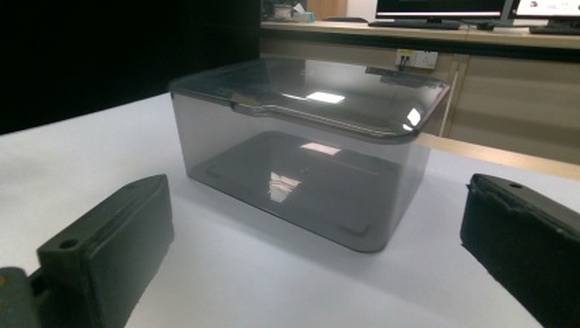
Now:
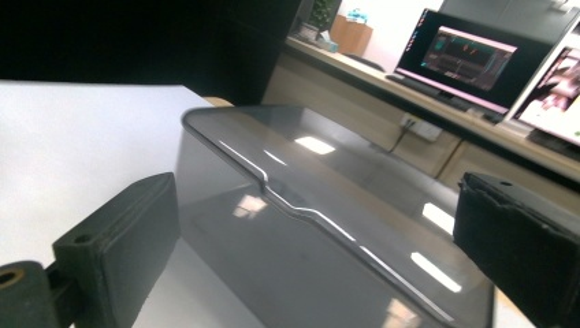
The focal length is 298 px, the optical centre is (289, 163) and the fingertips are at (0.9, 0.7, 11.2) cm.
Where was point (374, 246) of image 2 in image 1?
[326, 112]
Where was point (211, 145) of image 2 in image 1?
[192, 94]
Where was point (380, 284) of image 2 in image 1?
[336, 132]
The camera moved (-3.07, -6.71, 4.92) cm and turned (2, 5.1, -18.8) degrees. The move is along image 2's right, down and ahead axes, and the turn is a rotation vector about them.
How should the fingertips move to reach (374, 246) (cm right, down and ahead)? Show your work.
In image 1: (326, 112)
Lens distortion: small
With the camera's turn undone = (326, 112) rotated by (-2, -5.1, 18.8) degrees = (312, 133)
Disparity in y = 133 − 246 = -113 px
Pixels from centre = 133 − 163 = -30 px
Depth = (focal length × move down − pixels from centre × move ahead) ÷ disparity = (298 × (-6.71) − (-30) × 4.92) ÷ (-113) = (-1999.58 − (-147.6)) ÷ (-113) = -1851.98 ÷ (-113) = 16.4 cm
Right of the camera = (x − centre x) × depth ÷ focal length = (374 − 289) × 16.4 ÷ 298 = 4.7 cm
Down from the camera = (y − centre y) × depth ÷ focal length = (246 − 163) × 16.4 ÷ 298 = 4.6 cm
Offset = (right, down, depth) − fingertips = (4.7, 4.6, 16.4) − (0.9, 0.7, 11.2) = (3.8, 3.9, 5.2) cm
If I closed now, would that point be between the fingertips? no
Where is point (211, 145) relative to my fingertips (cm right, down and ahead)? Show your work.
In image 1: (192, 94)
Lens distortion: small
With the camera's turn undone = (192, 94) rotated by (-2, -5.1, 18.8) degrees = (190, 70)
Disparity in y = 70 − 145 = -75 px
Pixels from centre = 70 − 163 = -93 px
Depth = (focal length × move down − pixels from centre × move ahead) ÷ disparity = (298 × (-6.71) − (-93) × 4.92) ÷ (-75) = (-1999.58 − (-457.56)) ÷ (-75) = -1542.02 ÷ (-75) = 20.6 cm
Right of the camera = (x − centre x) × depth ÷ focal length = (211 − 289) × 20.6 ÷ 298 = -5.4 cm
Down from the camera = (y − centre y) × depth ÷ focal length = (145 − 163) × 20.6 ÷ 298 = -1.2 cm
Offset = (right, down, depth) − fingertips = (-5.4, -1.2, 20.6) − (0.9, 0.7, 11.2) = (-6.3, -1.9, 9.4) cm
If I closed now, would that point be between the fingertips? no
